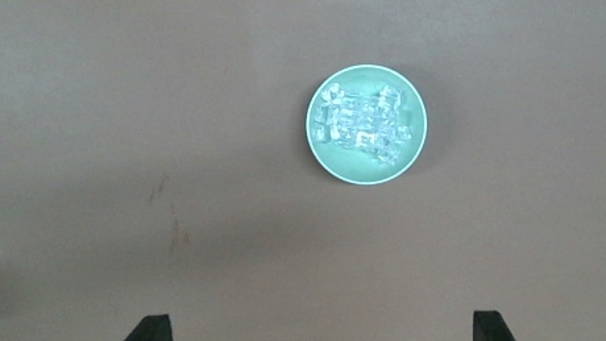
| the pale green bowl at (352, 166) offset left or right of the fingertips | 9 mm right |
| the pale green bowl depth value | 597 mm |
